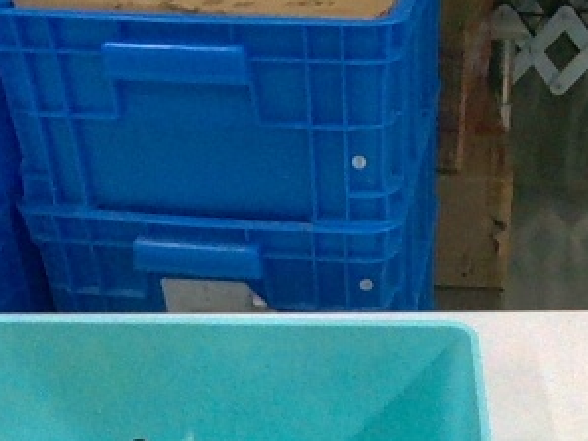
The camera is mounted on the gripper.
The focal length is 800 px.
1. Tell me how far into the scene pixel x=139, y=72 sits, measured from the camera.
0.597 meters
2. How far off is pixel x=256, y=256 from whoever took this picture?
0.644 meters
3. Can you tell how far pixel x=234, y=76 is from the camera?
0.581 meters
